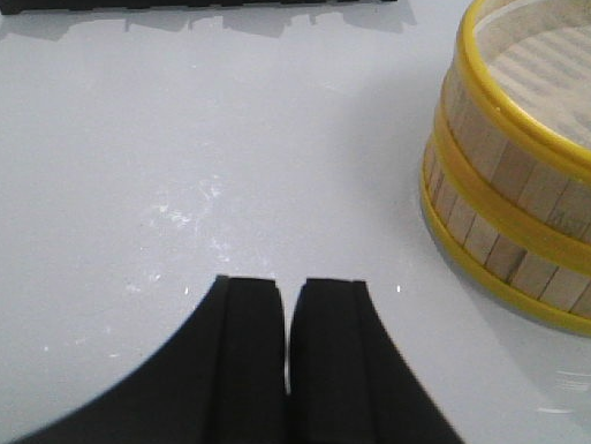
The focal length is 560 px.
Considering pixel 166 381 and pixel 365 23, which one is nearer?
pixel 166 381

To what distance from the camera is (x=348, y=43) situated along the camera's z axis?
0.54 metres

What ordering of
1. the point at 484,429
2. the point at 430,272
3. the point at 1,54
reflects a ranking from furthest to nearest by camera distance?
the point at 1,54 > the point at 430,272 > the point at 484,429

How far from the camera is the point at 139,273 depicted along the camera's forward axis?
372mm

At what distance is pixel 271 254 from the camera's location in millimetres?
383

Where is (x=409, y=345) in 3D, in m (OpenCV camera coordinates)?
(0.068, 0.073, 0.344)

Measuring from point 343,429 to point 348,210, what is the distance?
1.101ft

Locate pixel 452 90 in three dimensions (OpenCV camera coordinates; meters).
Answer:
(0.095, -0.080, 0.342)

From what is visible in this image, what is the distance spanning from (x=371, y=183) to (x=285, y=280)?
10.7 cm

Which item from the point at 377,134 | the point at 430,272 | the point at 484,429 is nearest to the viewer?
the point at 484,429

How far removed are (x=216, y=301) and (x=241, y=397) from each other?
0.03 meters

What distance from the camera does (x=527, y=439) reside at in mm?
312

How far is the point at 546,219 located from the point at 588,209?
0.076 ft

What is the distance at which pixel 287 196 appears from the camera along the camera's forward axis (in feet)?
1.36

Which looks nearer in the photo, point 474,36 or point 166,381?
point 166,381

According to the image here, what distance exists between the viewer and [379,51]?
1.732 feet

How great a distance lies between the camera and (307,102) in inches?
18.99

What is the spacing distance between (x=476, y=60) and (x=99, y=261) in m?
0.27

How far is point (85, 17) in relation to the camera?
0.56 m

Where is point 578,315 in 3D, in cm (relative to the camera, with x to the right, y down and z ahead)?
(16.6, 5.4, 33.8)

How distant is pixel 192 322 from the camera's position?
0.10 meters

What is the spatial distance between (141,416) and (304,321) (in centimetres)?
3.6

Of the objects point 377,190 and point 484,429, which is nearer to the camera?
point 484,429
